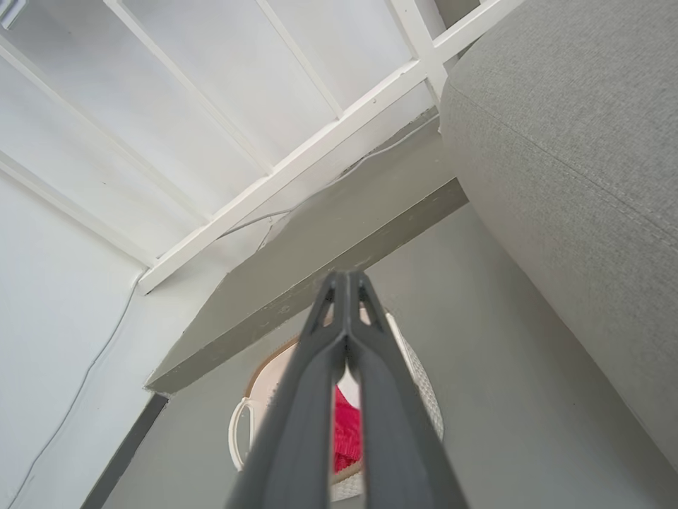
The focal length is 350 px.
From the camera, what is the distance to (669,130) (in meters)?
0.189

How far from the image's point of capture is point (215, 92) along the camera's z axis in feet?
2.852

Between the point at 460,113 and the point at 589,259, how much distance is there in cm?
22.5

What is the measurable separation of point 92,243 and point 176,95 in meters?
0.412

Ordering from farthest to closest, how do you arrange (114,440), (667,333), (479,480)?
(114,440) → (479,480) → (667,333)

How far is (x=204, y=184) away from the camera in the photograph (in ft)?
3.228

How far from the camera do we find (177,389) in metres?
0.924

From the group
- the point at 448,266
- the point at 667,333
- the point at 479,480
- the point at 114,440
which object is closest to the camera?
the point at 667,333

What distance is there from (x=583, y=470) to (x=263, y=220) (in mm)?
958

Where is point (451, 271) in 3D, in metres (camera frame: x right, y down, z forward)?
(0.208, 0.030, 0.635)

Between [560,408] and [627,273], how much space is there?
0.290 m

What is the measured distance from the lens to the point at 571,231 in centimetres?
24.2

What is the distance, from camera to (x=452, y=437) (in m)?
0.465

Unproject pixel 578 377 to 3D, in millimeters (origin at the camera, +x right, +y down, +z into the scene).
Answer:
(293, 150, 418)

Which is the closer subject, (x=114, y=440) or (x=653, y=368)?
(x=653, y=368)

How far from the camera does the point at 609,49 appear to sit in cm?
24.4

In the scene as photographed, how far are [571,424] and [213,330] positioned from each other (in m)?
0.753

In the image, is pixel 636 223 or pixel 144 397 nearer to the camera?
pixel 636 223

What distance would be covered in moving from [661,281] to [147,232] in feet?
3.174

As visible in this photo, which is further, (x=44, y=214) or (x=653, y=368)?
(x=44, y=214)

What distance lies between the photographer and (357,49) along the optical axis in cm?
87.5

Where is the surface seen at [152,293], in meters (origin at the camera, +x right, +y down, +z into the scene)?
(-0.487, 0.102, 0.896)

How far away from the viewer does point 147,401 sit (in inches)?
35.51
